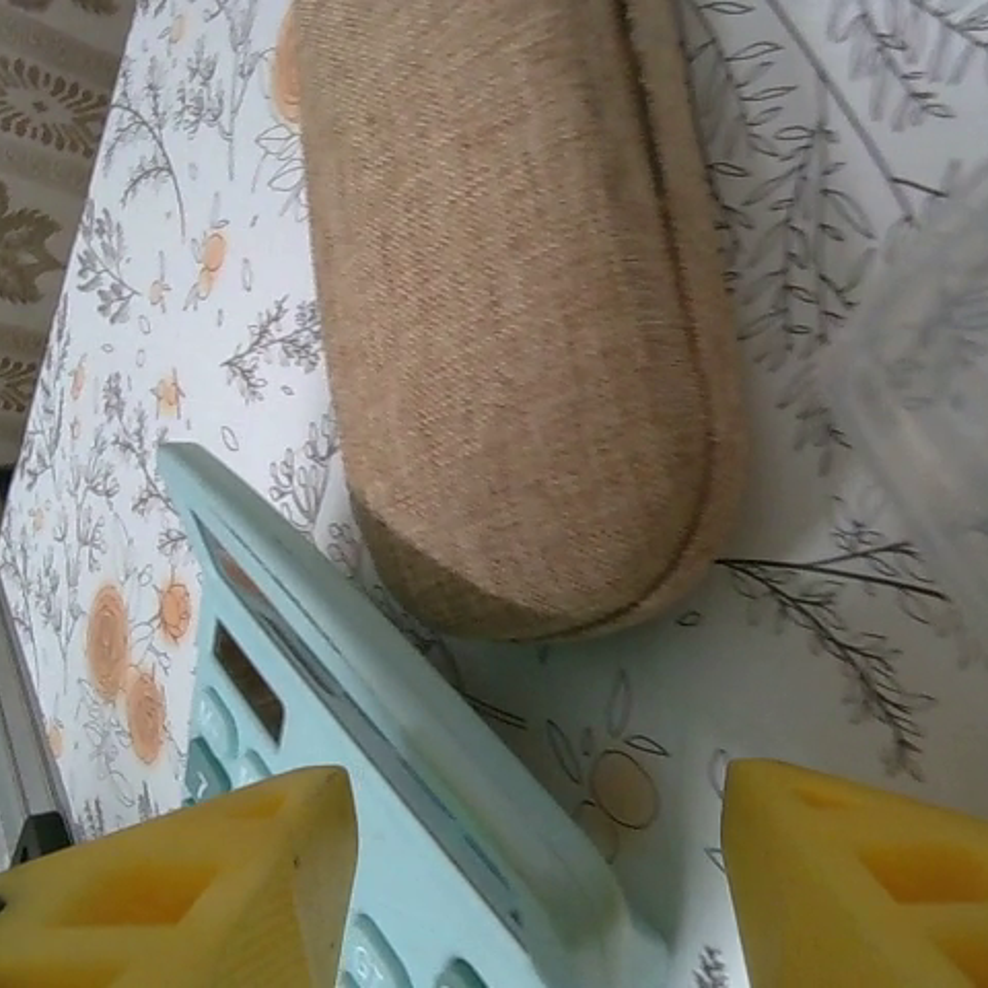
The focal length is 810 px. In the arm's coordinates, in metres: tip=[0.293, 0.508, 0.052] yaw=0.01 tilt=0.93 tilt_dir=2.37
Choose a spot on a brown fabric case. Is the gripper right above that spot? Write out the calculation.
Brown fabric case: at (503, 309)
Going straight down, the gripper lands at: (694, 761)
Gap right in the picture ~ 0.001 m
Gap up in the picture ~ 0.059 m
Picture right, in the arm's axes = (cos(yaw), sin(yaw)) = (cos(0.01), sin(0.01)) = (1.000, 0.010)
Picture up, in the arm's axes = (-sin(yaw), cos(yaw)) = (-0.010, 1.000)
Move = gap right * picture right + gap up * picture up = 0.001 * (1.000, 0.010) + 0.059 * (-0.010, 1.000) = (0.000, 0.059) m
New position = tip + move = (0.293, 0.508) + (0.000, 0.059) = (0.293, 0.567) m
Distance to move = sqrt(0.000**2 + 0.059**2) = 0.059 m
Lined up (within 0.02 m)? 0.059 >= 0.02, so no
